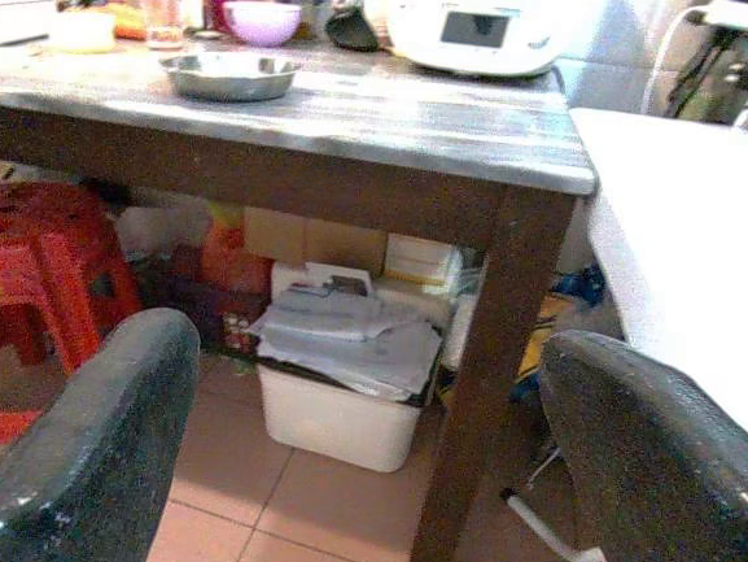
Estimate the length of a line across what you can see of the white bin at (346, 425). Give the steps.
Physical size ≈ 29.6 cm
Edges: (262, 402), (410, 443)
Size in pixels = √((410 - 262)² + (443 - 402)²) = 154 px
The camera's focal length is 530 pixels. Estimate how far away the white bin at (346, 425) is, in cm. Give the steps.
Depth = focal length · physical size / size in pixels = 530 · 29.6 / 154 = 101.9 cm
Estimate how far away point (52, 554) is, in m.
0.054
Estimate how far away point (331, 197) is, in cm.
52.8
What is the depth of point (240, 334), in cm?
126.5
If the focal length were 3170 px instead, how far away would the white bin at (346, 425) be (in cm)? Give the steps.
Depth = focal length · physical size / size in pixels = 3170 · 29.6 / 154 = 609.3 cm
